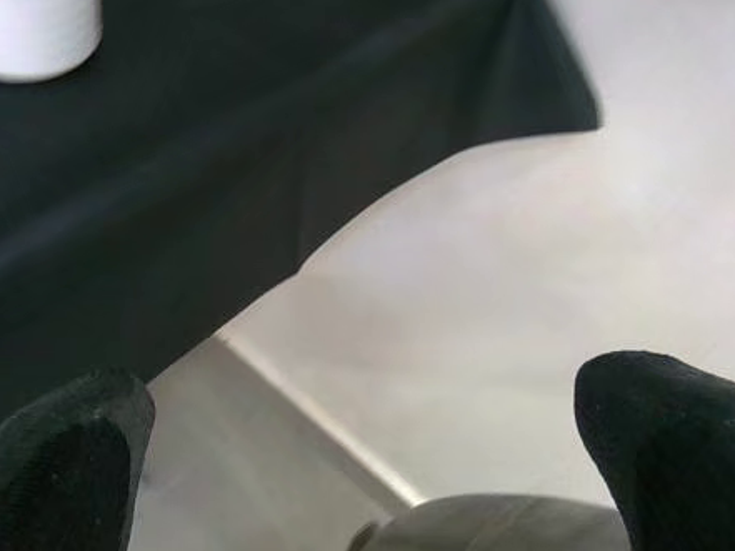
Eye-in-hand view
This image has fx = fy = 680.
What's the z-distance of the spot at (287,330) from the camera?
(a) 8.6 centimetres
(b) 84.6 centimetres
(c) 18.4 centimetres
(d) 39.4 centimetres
(b)
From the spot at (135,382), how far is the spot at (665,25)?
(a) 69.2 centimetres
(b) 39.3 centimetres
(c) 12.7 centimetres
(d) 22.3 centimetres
(b)
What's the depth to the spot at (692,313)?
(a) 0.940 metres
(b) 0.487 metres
(b)
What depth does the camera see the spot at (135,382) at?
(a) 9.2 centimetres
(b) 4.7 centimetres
(a)
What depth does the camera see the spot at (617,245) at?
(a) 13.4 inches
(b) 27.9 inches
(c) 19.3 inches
(c)
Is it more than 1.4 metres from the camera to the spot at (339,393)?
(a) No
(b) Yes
(a)
